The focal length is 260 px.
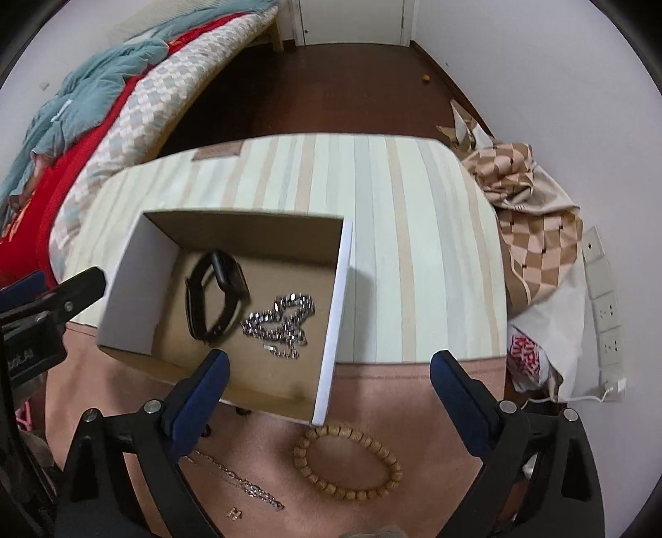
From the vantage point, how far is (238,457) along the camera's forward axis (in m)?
0.161

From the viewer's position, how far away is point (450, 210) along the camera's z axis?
0.741 ft

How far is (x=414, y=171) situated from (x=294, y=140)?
145 millimetres

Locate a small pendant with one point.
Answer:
[234,513]

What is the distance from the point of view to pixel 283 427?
0.170 meters

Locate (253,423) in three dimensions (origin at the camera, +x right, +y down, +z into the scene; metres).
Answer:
(-0.060, 0.112, 0.171)

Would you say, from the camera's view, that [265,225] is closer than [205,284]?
Yes

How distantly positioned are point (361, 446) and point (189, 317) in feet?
0.558

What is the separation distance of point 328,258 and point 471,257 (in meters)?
0.133

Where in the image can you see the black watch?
(215, 294)

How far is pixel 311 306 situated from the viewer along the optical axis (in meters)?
0.199

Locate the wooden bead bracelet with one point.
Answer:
(348, 464)

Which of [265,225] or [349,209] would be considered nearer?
[265,225]

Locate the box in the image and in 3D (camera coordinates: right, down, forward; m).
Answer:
[337, 298], at (0.004, 0.009, 0.131)

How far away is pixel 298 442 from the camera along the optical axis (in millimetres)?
165

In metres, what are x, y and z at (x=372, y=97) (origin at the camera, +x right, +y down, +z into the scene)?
(0.209, -0.892, 0.997)

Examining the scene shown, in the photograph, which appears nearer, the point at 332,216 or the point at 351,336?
the point at 332,216

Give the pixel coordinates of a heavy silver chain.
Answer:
(281, 325)

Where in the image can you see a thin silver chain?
(244, 484)

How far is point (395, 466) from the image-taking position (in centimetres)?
15.2

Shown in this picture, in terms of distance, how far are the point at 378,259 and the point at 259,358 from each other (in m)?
0.127

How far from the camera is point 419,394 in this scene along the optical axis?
0.569 ft

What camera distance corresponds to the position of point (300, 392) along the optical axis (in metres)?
0.179
